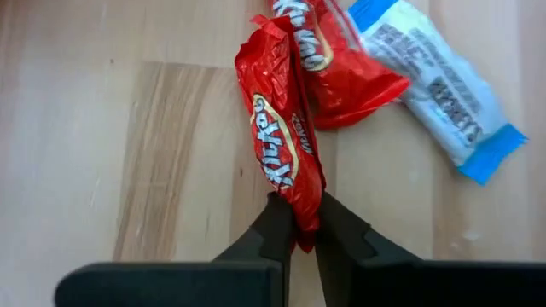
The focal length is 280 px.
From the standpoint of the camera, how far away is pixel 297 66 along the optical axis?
9.9 cm

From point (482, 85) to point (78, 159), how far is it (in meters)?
0.17

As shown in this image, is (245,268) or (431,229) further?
(431,229)

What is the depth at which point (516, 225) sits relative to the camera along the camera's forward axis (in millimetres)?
125

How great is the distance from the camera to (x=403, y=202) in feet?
0.40

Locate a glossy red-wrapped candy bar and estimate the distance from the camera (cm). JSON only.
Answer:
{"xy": [284, 152], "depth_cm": 9.2}

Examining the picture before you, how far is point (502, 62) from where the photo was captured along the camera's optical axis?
0.435 ft

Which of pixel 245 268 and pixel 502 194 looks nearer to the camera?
pixel 245 268

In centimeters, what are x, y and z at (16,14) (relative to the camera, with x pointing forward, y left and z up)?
(11.2, 10.5, 5.7)

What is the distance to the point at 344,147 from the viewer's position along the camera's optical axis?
120 millimetres

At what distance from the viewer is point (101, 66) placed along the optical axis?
113 millimetres

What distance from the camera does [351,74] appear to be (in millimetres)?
101

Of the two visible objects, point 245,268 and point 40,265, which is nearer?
point 245,268

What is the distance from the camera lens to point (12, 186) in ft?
0.34

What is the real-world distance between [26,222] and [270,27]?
0.382ft

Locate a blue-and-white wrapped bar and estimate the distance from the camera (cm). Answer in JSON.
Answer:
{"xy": [444, 89], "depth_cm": 11.4}

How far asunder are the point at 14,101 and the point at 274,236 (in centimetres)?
11.7

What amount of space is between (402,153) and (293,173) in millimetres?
60

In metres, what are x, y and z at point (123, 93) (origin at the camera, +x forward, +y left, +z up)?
(0.113, 0.063, 0.026)
